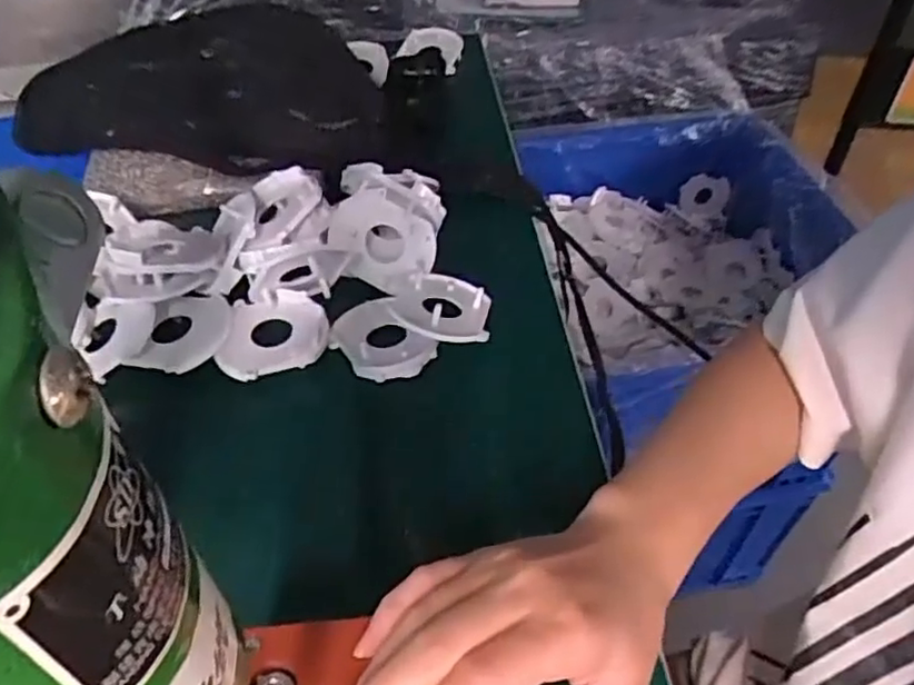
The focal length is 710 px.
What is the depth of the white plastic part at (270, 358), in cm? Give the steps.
Edge pixels: (220, 346), (327, 346)
Physical size ≈ 6.5 cm
Size in pixels = 327 - 220 = 107 px
Depth = focal length × physical size / size in pixels = 710 × 6.5 / 107 = 43.1 cm
